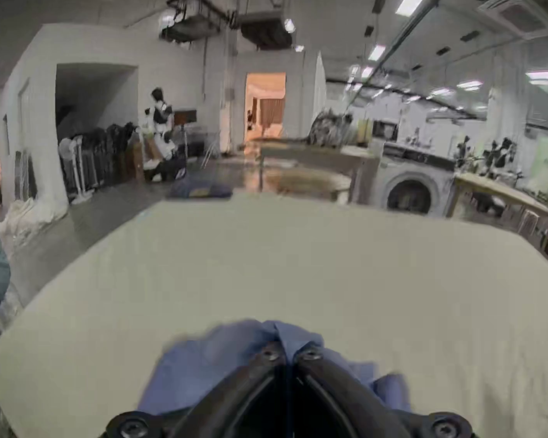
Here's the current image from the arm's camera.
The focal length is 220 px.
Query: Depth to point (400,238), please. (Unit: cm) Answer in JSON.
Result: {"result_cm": 69.1}
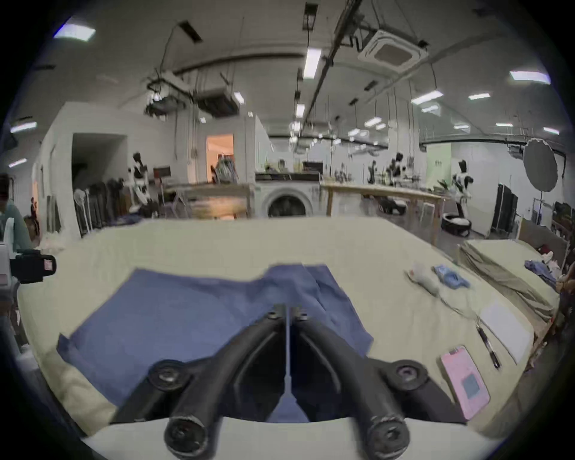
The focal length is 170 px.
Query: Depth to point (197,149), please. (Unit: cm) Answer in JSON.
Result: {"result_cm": 559.0}
